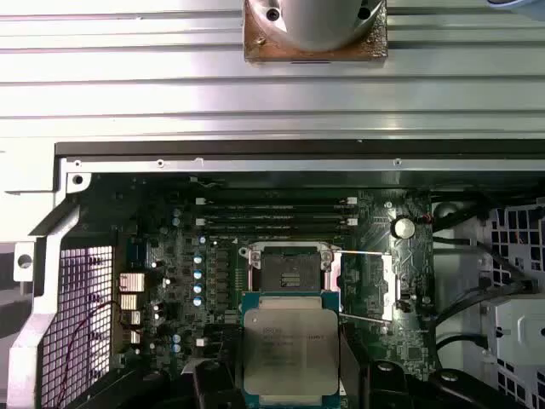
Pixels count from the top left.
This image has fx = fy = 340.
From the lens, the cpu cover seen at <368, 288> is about 13 inches away.
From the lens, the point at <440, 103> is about 14 inches away.
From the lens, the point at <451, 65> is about 14 inches away.
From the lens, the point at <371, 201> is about 13 inches away.
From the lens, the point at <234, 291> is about 13 inches away.
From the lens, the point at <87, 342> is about 10 inches away.
